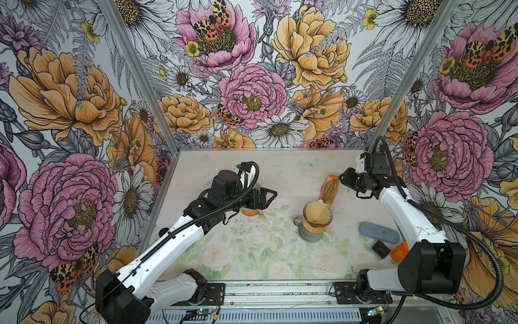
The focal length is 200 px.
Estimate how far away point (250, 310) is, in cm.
72.1
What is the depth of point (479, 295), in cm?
64.6
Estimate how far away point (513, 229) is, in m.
0.560
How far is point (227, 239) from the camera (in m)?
0.887
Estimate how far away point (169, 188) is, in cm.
107.0
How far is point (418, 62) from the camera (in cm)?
87.6
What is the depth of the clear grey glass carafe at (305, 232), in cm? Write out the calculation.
Physical size ~ 12.7 cm
Endpoints: (292, 223), (318, 240)
Size in pixels = sqrt((318 - 292)**2 + (240 - 223)**2) = 31 px
Distance from the camera = focal length * physical size / size in pixels = 200 * 12.7 / 31 = 81.9 cm
